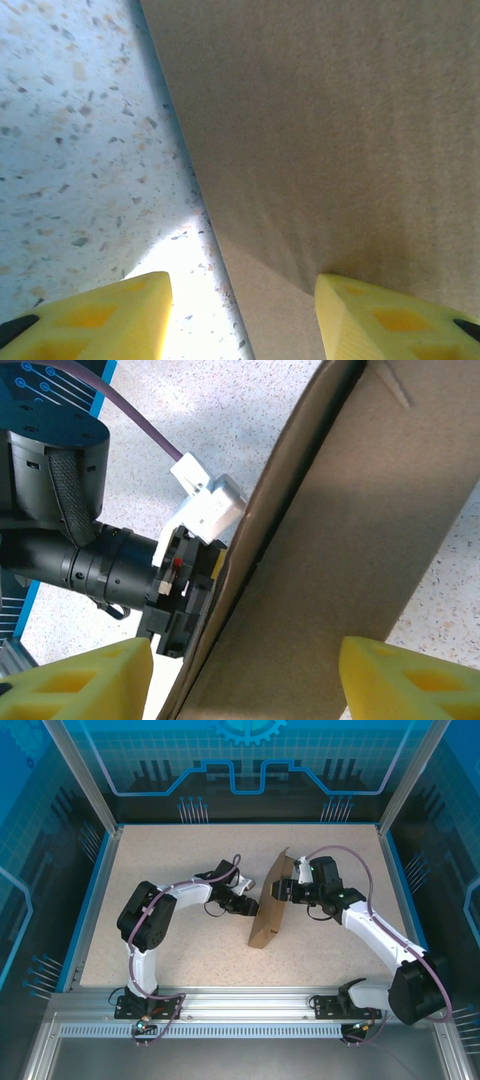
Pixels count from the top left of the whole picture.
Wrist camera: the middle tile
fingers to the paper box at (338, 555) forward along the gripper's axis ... 1.4 cm
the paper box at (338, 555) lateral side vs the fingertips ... right
